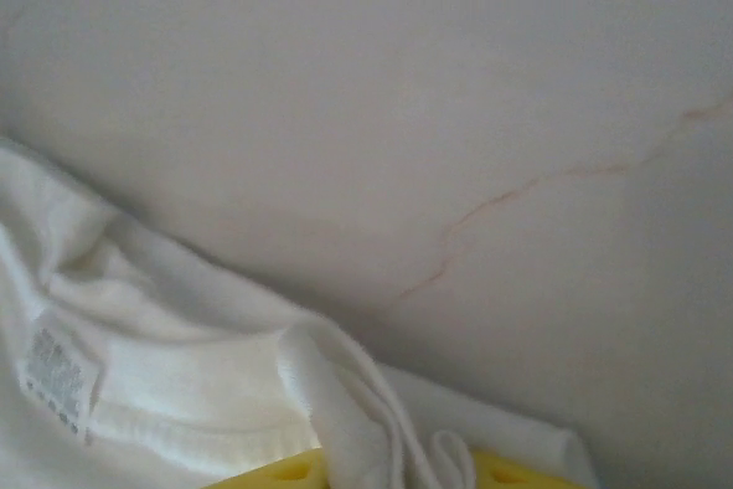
If this photo were rotated 180 degrees, which side would the white cloth at (221, 379) be on, right or left? Format: JSON
Answer:
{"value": "right"}
From the viewpoint of someone looking back toward the camera, is the white cloth at (221, 379) on their left or right? Format: JSON
Answer:
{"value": "right"}
